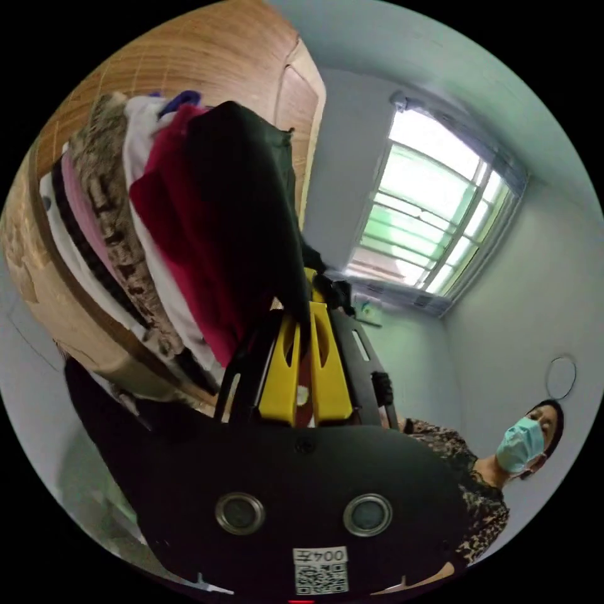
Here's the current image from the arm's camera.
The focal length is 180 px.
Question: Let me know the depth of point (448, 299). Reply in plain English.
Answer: Point (448, 299) appears at a camera distance of 2.6 meters.

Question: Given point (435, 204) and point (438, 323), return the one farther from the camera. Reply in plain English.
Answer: Comparing point (438, 323) and point (435, 204), the more distant object is point (438, 323).

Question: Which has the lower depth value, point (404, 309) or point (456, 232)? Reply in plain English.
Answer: Of point (404, 309) and point (456, 232), nearest the camera position is point (456, 232).

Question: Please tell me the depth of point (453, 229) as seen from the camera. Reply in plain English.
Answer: Point (453, 229) lies at roughly 1.9 meters from the camera.

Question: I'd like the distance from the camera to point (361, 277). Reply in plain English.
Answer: Point (361, 277) sits 2.8 meters from the camera.

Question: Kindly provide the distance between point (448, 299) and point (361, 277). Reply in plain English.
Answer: As the crow flies, point (448, 299) to point (361, 277) is 1.8 meters.

